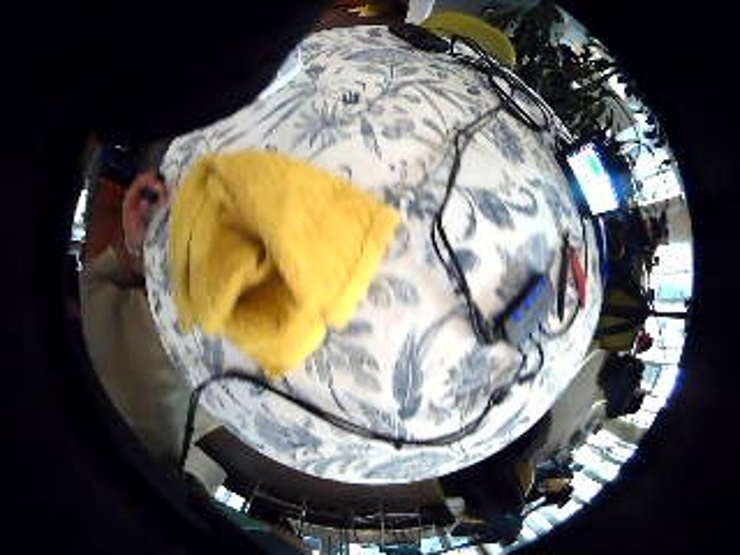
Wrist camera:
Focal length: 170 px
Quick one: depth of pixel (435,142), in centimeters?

Approximately 15.6 centimeters.

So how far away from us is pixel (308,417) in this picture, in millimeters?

Maybe 139 millimeters.

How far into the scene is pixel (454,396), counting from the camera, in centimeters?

Around 15.1 centimeters.

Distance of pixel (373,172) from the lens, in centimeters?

Roughly 15.2 centimeters from the viewpoint.

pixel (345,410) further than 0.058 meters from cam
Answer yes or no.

yes

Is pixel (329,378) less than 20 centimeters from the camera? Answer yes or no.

yes

